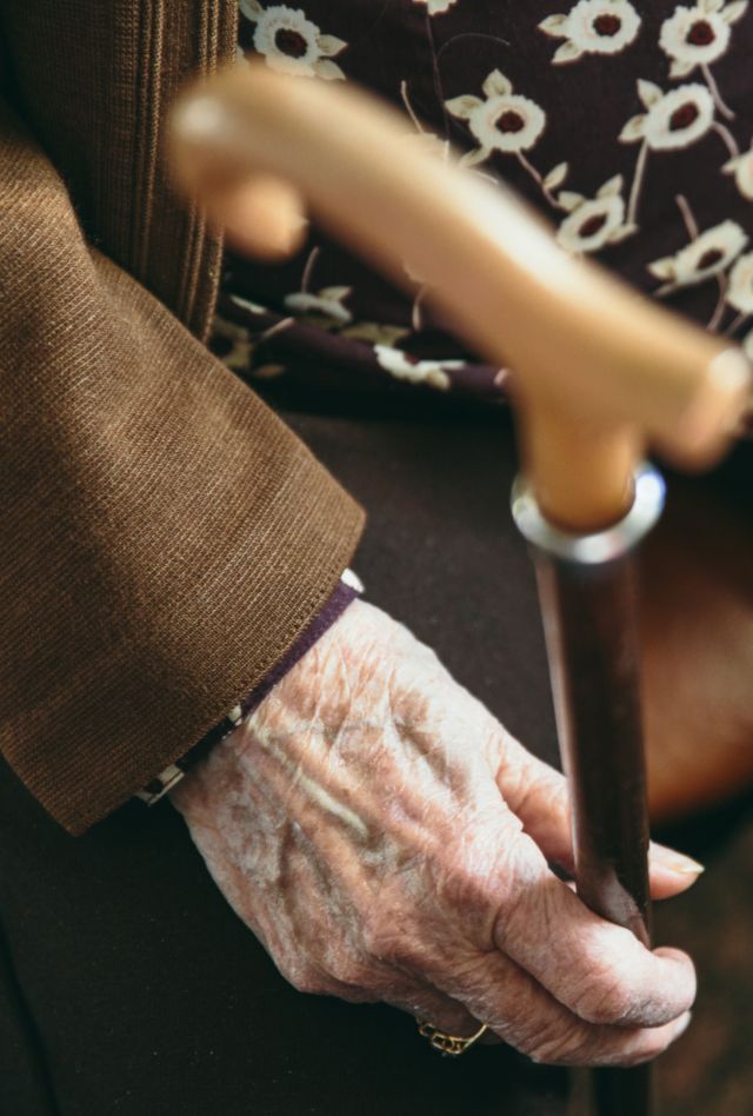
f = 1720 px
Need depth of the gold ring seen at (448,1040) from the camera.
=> 48.1 centimetres.
